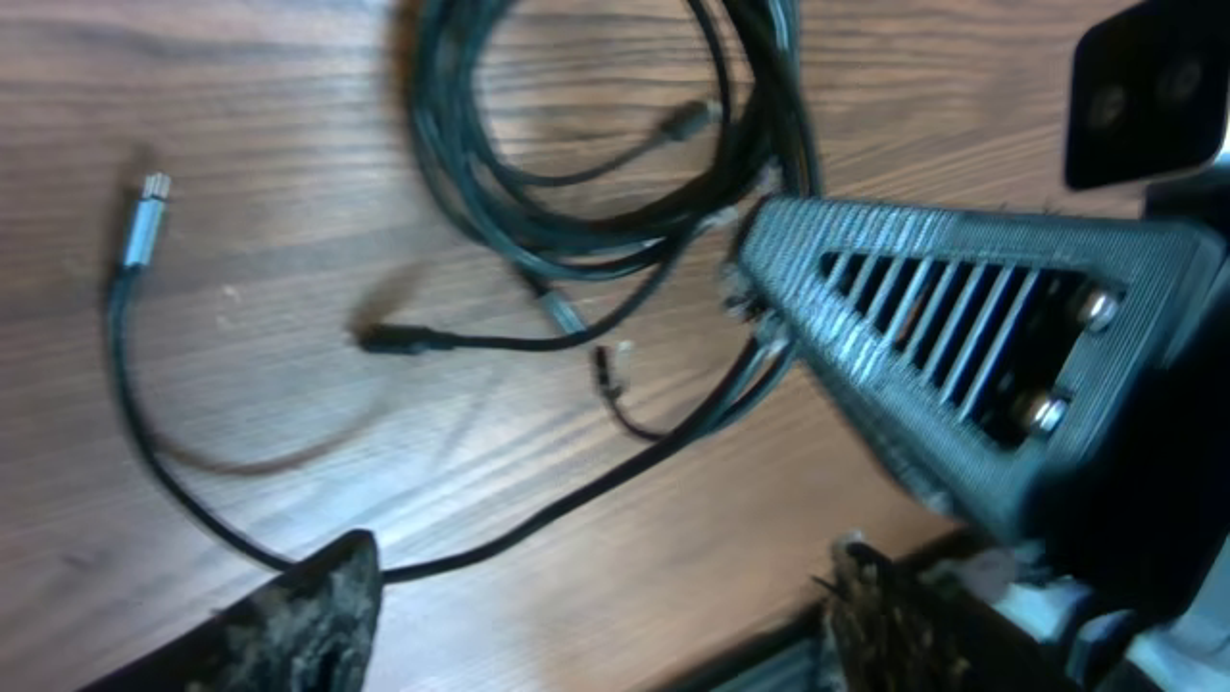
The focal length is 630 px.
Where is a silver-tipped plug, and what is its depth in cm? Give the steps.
Location: (147, 218)
Edge pixels: (133, 266), (159, 173)
Span in pixels = √((159 − 133)² + (266 − 173)²) = 97 px
Physical span ≈ 2.9 cm
Depth = focal length × physical span ÷ span in pixels = 630 × 2.9 ÷ 97 = 18.8 cm
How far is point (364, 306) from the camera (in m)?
0.22
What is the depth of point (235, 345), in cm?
20.8
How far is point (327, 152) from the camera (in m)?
0.20
